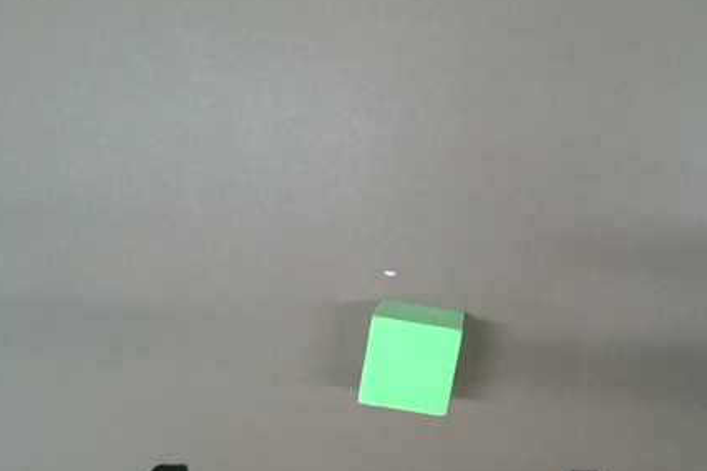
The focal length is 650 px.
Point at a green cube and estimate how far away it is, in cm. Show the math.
Position in the image: (412, 359)
Opposite edges: (366, 349), (458, 366)
Apparent size = √((458 - 366)² + (366 - 349)²) = 94 px
Actual size ≈ 6.0 cm
Depth = focal length × actual size / apparent size = 650 × 6.0 / 94 = 41.5 cm
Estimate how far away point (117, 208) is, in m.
0.486
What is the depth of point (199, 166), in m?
0.477
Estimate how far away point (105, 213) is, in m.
0.487
